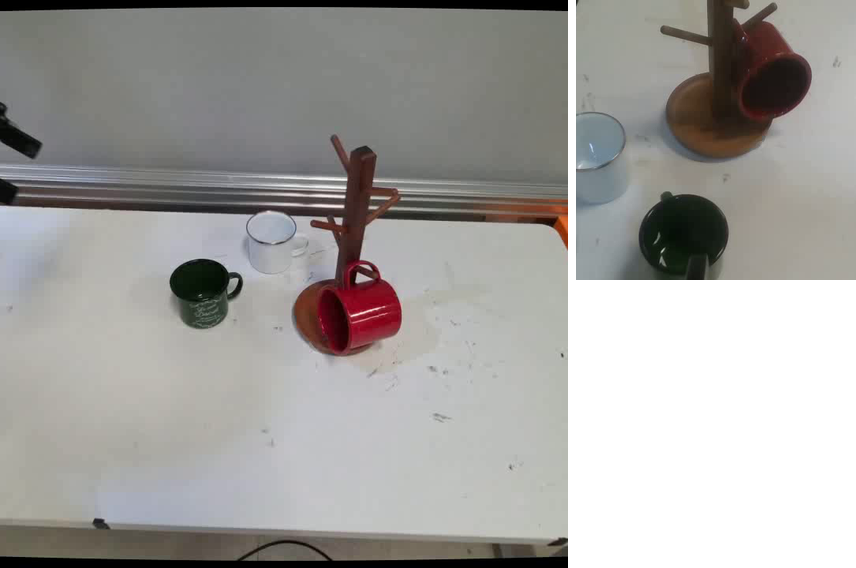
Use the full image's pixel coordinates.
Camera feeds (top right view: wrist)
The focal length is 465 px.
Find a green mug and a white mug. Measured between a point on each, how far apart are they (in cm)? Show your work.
Green mug: pixel (683, 233), depth ≈ 51.7 cm
White mug: pixel (588, 153), depth ≈ 57.4 cm
Difference in the image plane ≈ 15.3 cm
Depth difference = 57.4 - 51.7 = 5.7 cm
Distance = √(difference in the image plane² + depth difference²) = √(15.3² + 5.7²) = 16.3 cm
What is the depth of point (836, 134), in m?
0.648
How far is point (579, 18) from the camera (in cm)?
76.1
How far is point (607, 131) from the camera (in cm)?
55.9
